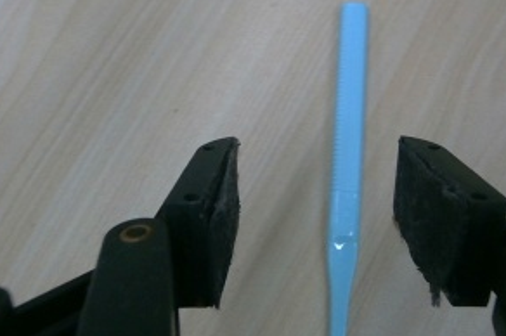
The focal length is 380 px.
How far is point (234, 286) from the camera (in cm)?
15.1
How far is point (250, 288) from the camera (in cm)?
15.1
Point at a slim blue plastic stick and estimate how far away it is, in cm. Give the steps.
Pixel: (342, 245)
Edges: (333, 173), (361, 175)
Apparent span = √((361 − 333)² + (175 − 173)²) = 28 px
True span ≈ 1.1 cm
Depth = focal length × true span ÷ apparent span = 380 × 1.1 ÷ 28 = 14.9 cm
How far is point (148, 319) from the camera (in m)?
0.050
